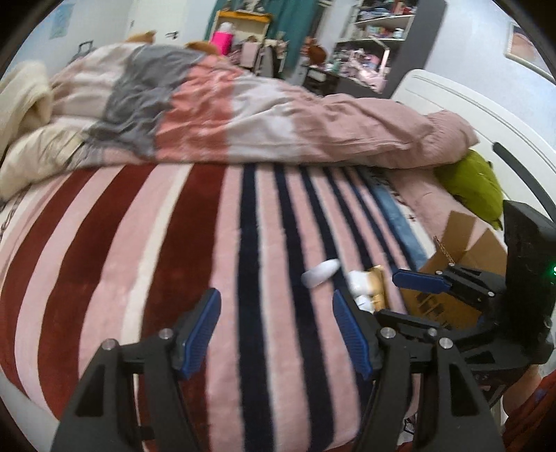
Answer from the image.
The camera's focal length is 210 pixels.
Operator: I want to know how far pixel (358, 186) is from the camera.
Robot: It's 21 in away.
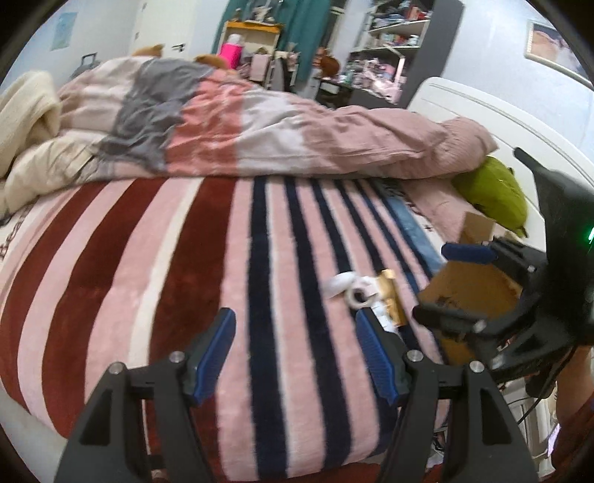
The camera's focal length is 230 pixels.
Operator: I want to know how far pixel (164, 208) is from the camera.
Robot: It's 13 in away.
